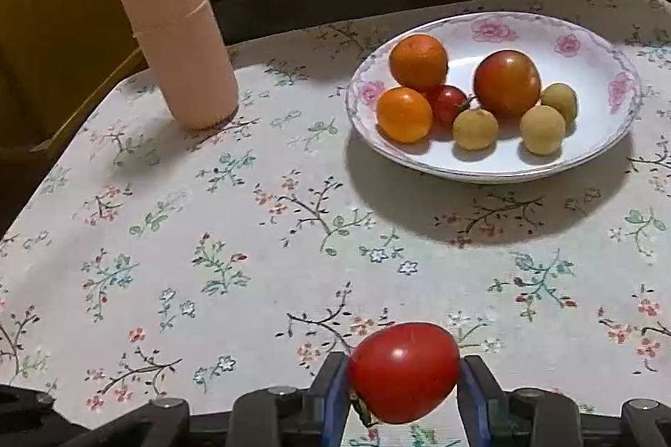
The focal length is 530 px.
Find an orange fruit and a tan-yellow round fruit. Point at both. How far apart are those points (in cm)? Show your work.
Orange fruit: at (417, 60), depth ≈ 30.1 cm
Tan-yellow round fruit: at (543, 126), depth ≈ 28.7 cm
Gap across the image ≈ 8.3 cm
Depth gap = 30.1 - 28.7 = 1.4 cm
Total distance = √(gap across the image² + depth gap²) = √(8.3² + 1.4²) = 8.4 cm
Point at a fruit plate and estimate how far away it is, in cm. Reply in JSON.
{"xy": [566, 53], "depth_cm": 34.5}
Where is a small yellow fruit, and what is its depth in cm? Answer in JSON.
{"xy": [558, 94], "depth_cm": 29.9}
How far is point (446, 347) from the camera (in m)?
0.14
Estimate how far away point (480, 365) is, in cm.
13.3
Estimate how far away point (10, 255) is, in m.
0.32
